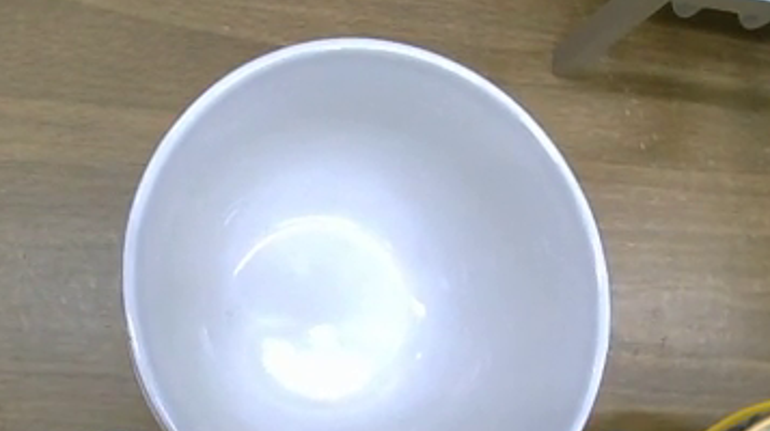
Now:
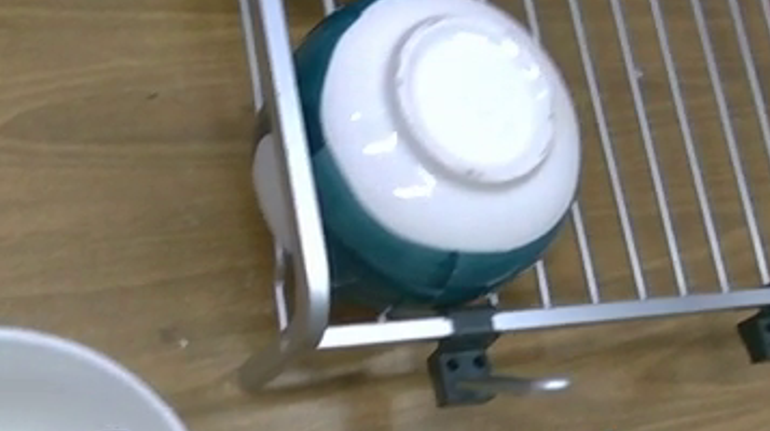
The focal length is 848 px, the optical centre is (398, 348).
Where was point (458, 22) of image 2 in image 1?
out of view
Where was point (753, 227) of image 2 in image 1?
out of view
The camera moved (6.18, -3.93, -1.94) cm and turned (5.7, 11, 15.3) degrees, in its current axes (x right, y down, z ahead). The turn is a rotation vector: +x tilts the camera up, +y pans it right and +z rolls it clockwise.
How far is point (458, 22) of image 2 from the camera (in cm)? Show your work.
In image 1: out of view, so can't triangulate
Depth by eye ~ 26.9 cm
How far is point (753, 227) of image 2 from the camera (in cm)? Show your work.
In image 1: out of view, so can't triangulate
Depth by eye ~ 44.2 cm
